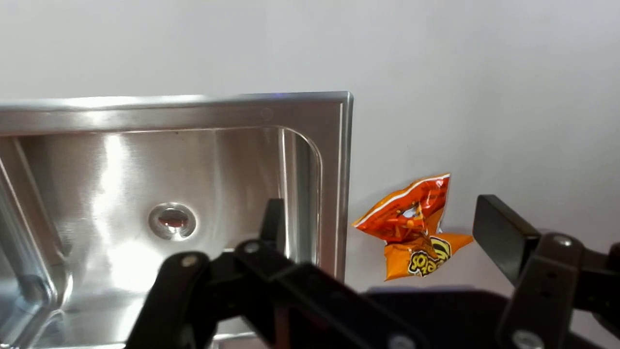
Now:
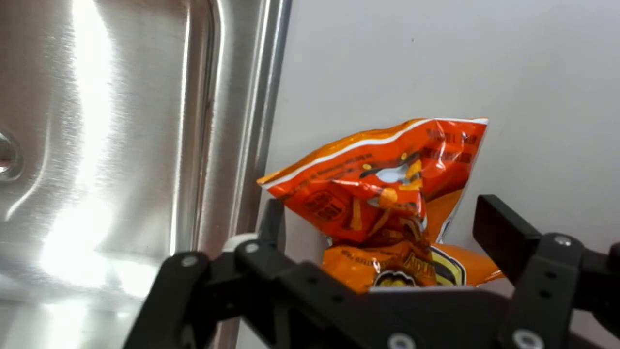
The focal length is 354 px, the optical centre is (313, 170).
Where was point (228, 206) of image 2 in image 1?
[332, 233]
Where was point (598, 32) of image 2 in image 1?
[494, 125]
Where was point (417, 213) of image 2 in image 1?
[423, 228]
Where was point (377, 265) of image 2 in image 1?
[410, 250]
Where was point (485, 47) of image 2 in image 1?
[442, 142]
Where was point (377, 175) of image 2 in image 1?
[403, 214]
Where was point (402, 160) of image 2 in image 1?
[413, 204]
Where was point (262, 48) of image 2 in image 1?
[341, 166]
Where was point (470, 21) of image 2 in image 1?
[432, 134]
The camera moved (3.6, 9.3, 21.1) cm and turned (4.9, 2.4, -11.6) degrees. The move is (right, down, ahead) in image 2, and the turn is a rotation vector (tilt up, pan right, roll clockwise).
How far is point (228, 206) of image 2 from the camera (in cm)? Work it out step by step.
Match in image 1: (332, 233)
Lens distortion: small
With the camera's turn undone = (332, 233) rotated by (-4.9, -2.4, 11.6) degrees = (301, 266)
Disparity in x = 301 − 228 = 73 px
Pixels from centre = 301 − 313 = -12 px
Depth = (focal length × move right − pixels from centre × move ahead) / disparity = (354 × 3.6 − (-12) × 21.1) / 73 = (1274.4 − (-253.2)) / 73 = 1527.6 / 73 = 20.9 cm
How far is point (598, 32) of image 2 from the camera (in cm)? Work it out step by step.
Match in image 1: (494, 125)
Lens distortion: small
With the camera's turn undone = (494, 125) rotated by (-4.9, -2.4, 11.6) degrees = (477, 191)
Disparity in y = 191 − 32 = 159 px
Pixels from centre = 191 − 170 = 21 px
Depth = (focal length × move down − pixels from centre × move ahead) / disparity = (354 × 9.3 − 21 × 21.1) / 159 = (3292.2 − 443.1) / 159 = 2849.1 / 159 = 17.9 cm
